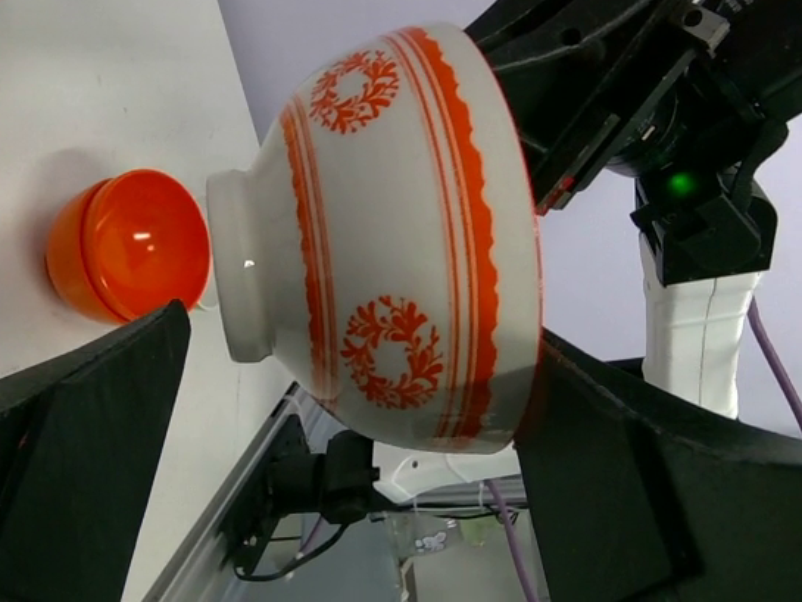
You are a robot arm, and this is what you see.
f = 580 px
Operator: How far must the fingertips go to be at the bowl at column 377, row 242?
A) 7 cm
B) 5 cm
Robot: B
